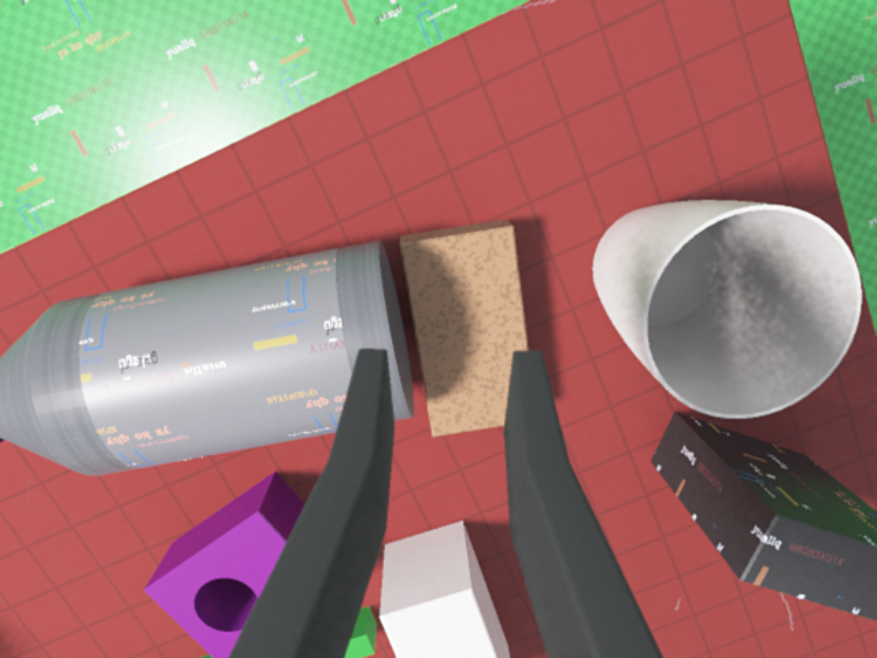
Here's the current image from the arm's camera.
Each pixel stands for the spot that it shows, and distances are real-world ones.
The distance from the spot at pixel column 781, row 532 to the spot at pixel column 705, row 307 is 4 inches.
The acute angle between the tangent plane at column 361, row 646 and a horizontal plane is 1 deg.
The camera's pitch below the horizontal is 74 deg.
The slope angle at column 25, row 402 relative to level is 33 deg.
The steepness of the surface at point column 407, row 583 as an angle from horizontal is 90 deg.
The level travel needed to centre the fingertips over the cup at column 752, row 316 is 4 inches.
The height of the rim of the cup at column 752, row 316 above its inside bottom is 3 inches.
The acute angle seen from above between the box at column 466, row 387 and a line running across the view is 81 deg.
